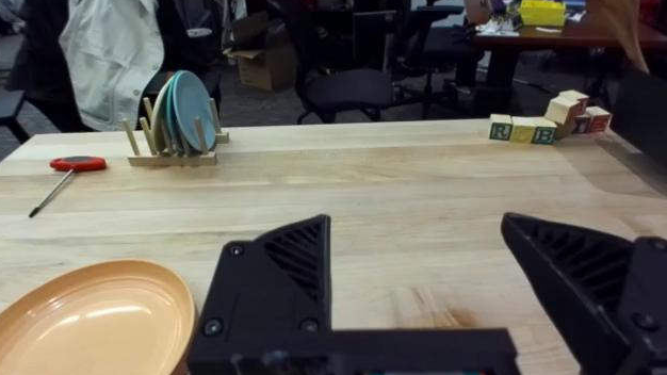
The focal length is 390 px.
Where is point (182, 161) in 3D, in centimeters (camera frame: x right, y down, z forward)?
(-22.2, -3.8, 57.0)

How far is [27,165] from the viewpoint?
58.5cm

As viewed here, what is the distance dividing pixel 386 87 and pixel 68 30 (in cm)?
136.6

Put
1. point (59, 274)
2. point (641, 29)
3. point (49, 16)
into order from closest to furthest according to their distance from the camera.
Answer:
point (59, 274) < point (49, 16) < point (641, 29)

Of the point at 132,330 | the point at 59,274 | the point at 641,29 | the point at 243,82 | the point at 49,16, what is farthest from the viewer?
the point at 243,82

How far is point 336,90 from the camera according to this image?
2005 millimetres

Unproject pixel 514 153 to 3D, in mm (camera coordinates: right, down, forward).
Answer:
(266, -49, 574)

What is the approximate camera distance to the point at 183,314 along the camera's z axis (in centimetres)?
34.9

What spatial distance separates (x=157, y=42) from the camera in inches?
50.32

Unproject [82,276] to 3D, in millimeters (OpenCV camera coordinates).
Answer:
(-244, 86, 375)

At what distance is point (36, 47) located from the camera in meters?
1.322

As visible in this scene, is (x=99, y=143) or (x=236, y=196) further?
(x=99, y=143)

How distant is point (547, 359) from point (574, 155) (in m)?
0.363

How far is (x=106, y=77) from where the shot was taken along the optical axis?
125.7 centimetres

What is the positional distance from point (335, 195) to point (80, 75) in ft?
3.988

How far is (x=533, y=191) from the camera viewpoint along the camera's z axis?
49.8cm

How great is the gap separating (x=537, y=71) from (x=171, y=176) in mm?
3655

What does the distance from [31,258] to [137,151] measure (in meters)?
0.209

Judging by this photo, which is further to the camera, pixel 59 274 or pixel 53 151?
pixel 53 151

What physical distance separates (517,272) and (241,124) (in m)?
2.507

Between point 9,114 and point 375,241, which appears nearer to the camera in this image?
point 375,241

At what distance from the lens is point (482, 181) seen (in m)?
0.519

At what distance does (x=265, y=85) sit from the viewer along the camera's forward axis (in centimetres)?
320.1
